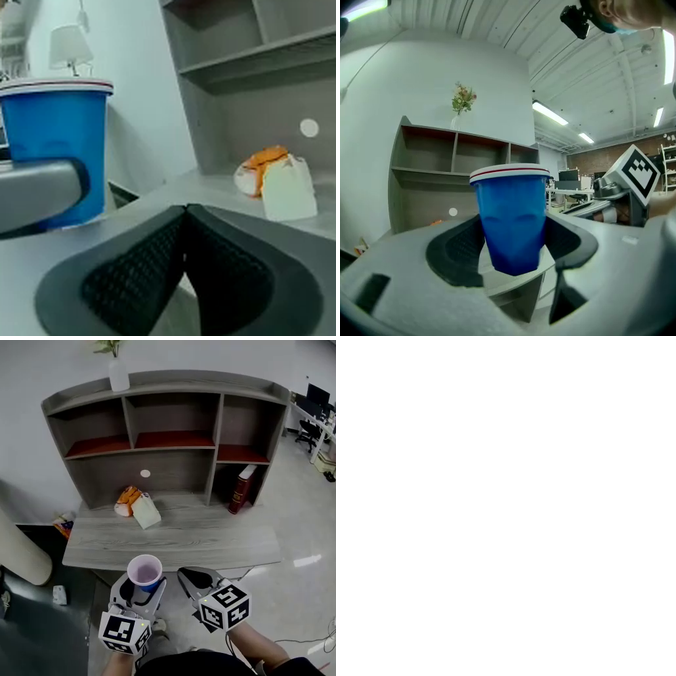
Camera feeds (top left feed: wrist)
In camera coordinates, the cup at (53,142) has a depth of 11.7 cm.
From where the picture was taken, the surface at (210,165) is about 77.2 cm away.
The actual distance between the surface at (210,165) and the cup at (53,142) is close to 68.4 cm.
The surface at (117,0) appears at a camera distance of 99.9 cm.
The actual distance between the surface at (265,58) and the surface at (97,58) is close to 120.7 cm.
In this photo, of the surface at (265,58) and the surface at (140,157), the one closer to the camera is the surface at (265,58).
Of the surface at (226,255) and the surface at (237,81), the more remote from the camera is the surface at (237,81).
